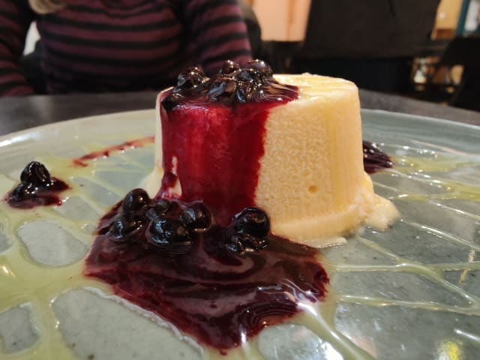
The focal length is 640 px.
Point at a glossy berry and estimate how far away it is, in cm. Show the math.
Position in the image: (169, 235)
Edge pixels: (148, 227), (191, 245)
Size in pixels = sqrt((191 - 148)**2 + (245 - 227)**2) = 47 px
Real size ~ 1.3 cm
Depth = focal length * real size / size in pixels = 640 * 1.3 / 47 = 17.7 cm
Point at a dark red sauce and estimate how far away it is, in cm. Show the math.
Position in the image: (211, 282)
Edge pixels: (87, 268), (323, 295)
Size in pixels = sqrt((323 - 87)**2 + (295 - 268)**2) = 238 px
Real size ~ 6.2 cm
Depth = focal length * real size / size in pixels = 640 * 6.2 / 238 = 16.7 cm
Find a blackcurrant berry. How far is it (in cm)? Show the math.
Position in the image: (252, 222)
Edge pixels: (233, 219), (269, 226)
Size in pixels = sqrt((269 - 233)**2 + (226 - 219)**2) = 37 px
Real size ~ 1.1 cm
Depth = focal length * real size / size in pixels = 640 * 1.1 / 37 = 19.0 cm
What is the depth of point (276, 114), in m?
0.19
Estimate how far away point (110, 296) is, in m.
0.16
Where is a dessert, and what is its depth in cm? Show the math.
Position in the image: (268, 151)
Edge pixels: (157, 110), (396, 211)
Size in pixels = sqrt((396 - 157)**2 + (211 - 110)**2) = 259 px
Real size ~ 7.9 cm
Depth = focal length * real size / size in pixels = 640 * 7.9 / 259 = 19.5 cm
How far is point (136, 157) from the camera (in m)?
0.25
